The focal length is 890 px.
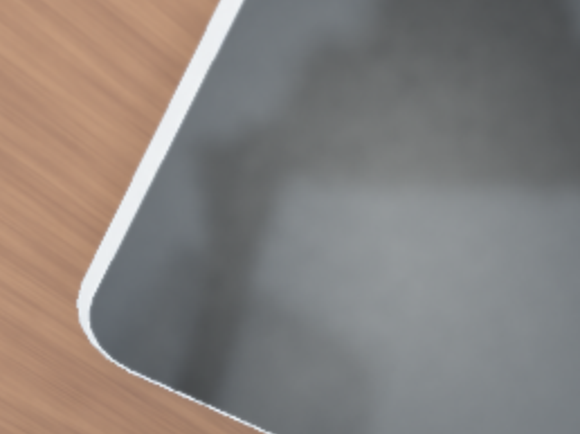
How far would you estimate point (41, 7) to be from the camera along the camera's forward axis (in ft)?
0.346

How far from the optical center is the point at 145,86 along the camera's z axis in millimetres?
109

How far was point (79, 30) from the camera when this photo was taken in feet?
0.349

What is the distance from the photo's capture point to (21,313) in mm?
130

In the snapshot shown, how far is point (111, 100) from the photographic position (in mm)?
110
